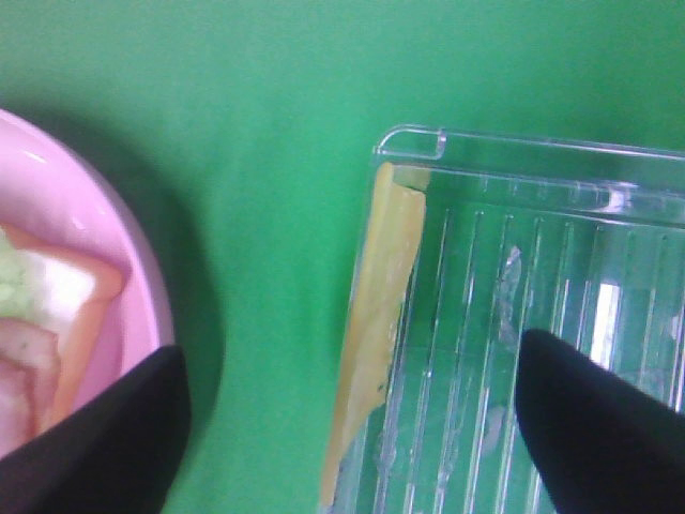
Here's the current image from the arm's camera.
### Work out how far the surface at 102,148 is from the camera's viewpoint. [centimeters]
That's 23.7 cm.

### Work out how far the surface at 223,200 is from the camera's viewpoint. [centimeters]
That's 22.8 cm.

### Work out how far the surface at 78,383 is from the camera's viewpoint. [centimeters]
That's 22.1 cm.

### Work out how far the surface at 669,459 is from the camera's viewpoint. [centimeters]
That's 7.0 cm.

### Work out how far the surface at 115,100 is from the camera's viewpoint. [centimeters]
That's 23.7 cm.

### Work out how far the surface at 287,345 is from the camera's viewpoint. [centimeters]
That's 22.2 cm.

